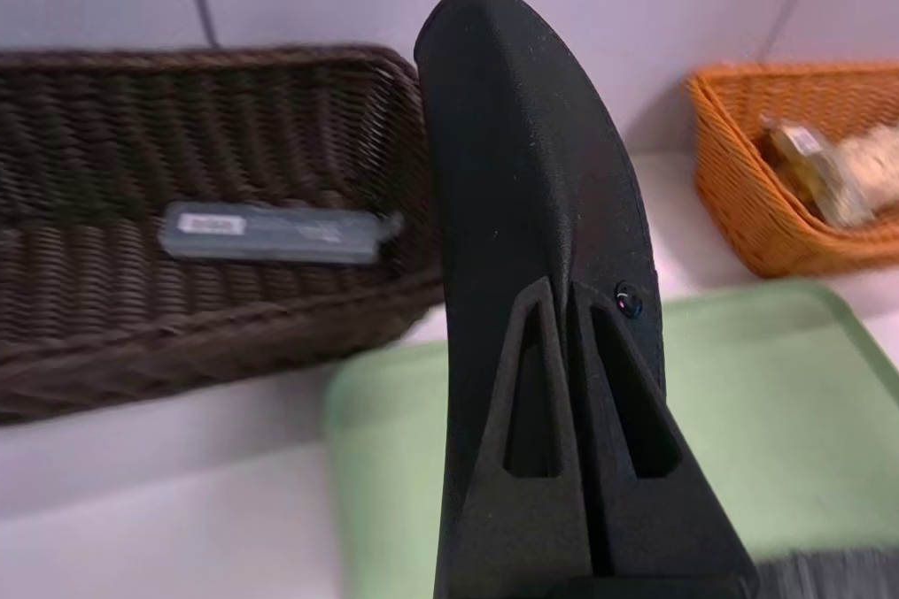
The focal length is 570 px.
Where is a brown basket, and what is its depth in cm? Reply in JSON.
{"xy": [125, 266], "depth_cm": 34.7}
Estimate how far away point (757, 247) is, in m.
0.433
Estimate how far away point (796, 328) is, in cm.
41.9
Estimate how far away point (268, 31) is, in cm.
32.6
